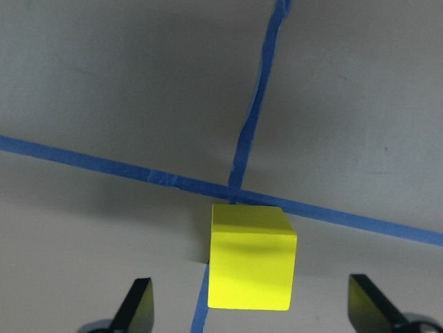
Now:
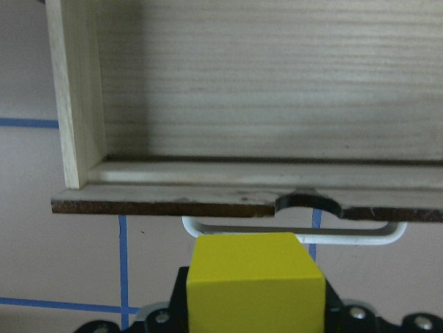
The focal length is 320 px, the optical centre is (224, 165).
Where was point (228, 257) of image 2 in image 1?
moved
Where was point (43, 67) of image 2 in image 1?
out of view
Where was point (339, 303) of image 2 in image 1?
on the gripper
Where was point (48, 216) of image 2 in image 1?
out of view
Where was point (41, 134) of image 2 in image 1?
out of view
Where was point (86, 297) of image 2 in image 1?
out of view
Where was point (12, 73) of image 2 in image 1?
out of view
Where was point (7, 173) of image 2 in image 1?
out of view
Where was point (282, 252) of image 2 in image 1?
moved
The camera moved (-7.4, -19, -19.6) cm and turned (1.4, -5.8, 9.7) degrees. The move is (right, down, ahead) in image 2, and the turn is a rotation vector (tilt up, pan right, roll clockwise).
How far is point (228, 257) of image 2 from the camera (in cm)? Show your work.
Match in image 1: it moved, so can't triangulate
Depth by eye ≈ 13.2 cm
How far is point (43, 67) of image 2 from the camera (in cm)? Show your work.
Match in image 1: out of view, so can't triangulate
Depth by eye ≈ 37.4 cm
